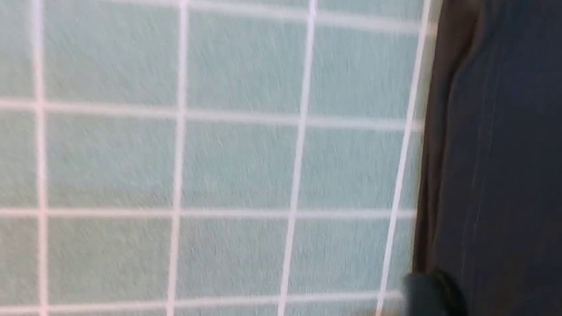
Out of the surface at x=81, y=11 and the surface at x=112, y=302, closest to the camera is the surface at x=81, y=11.
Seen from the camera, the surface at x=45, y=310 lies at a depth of 24.4 centimeters.
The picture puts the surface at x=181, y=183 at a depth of 24.2 centimeters.
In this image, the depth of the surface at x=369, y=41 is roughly 24.2 centimeters.
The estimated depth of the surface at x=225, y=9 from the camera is 22.6 centimeters.
